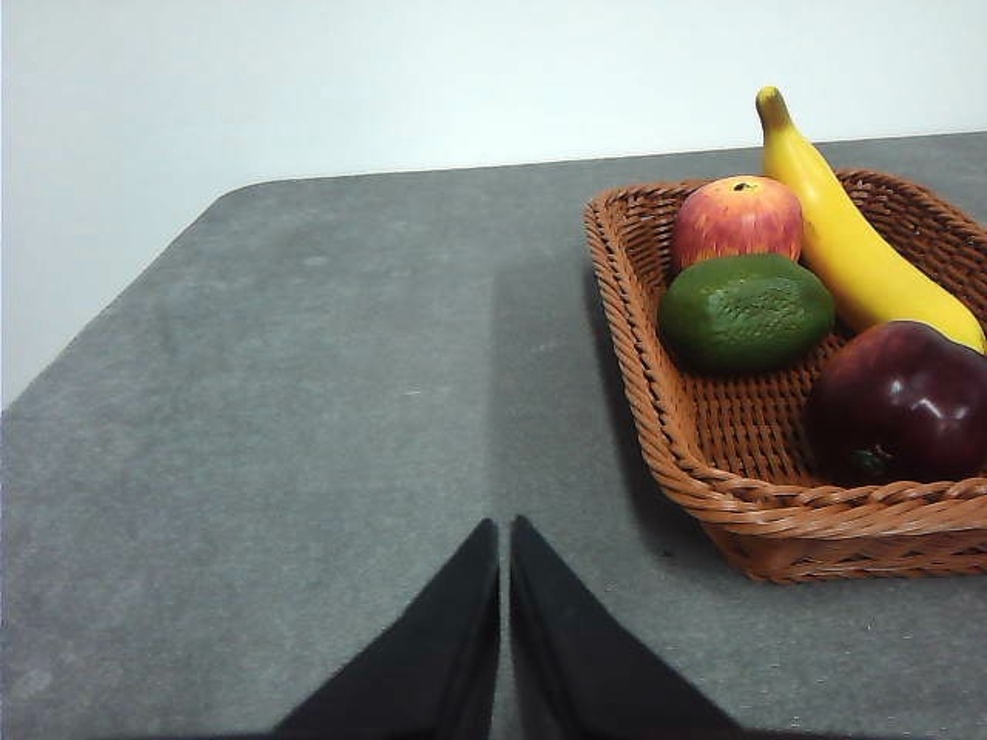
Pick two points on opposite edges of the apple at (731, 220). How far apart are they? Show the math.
Physical size ≈ 6.5 cm
Endpoints: (674, 225), (801, 215)
Size in pixels = √((801 − 674)² + (225 − 215)²) = 127 px
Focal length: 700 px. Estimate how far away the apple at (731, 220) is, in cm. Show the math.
Depth = focal length × physical size ÷ size in pixels = 700 × 6.5 ÷ 127 = 35.8 cm
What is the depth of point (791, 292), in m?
0.321
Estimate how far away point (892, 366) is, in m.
0.249
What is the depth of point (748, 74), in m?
0.671
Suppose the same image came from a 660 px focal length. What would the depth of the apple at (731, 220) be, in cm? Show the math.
Depth = focal length × physical size ÷ size in pixels = 660 × 6.5 ÷ 127 = 33.8 cm
